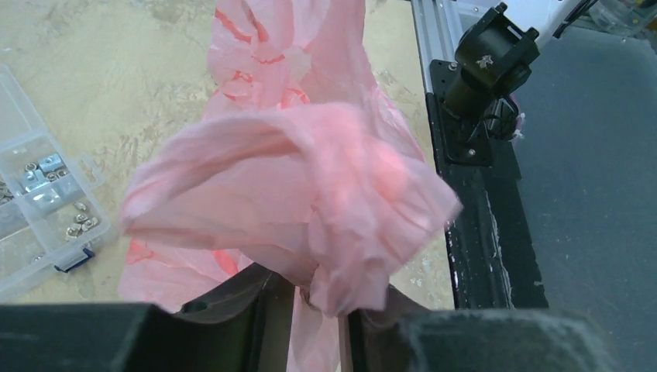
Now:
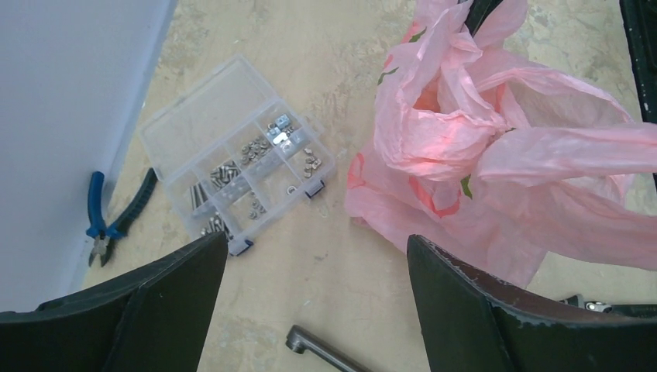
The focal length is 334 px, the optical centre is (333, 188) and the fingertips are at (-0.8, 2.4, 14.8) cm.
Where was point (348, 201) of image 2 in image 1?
[124, 281]
